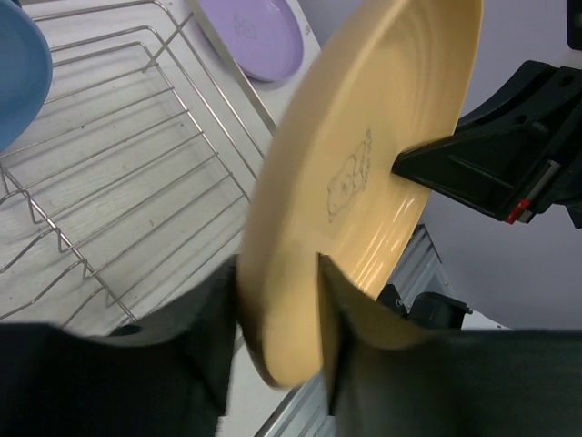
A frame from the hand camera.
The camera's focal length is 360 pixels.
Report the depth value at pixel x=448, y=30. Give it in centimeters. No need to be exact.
18cm
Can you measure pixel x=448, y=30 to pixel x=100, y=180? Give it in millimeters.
333mm
